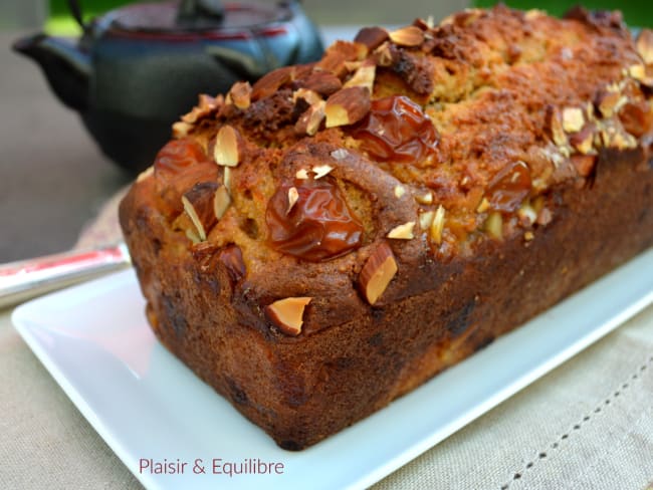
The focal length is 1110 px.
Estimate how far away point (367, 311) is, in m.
0.310
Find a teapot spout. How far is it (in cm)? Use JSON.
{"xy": [59, 66], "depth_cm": 48.0}
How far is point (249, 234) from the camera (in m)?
0.315
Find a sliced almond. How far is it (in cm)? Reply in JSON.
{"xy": [378, 273], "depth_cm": 30.5}
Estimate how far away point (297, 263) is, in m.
0.303
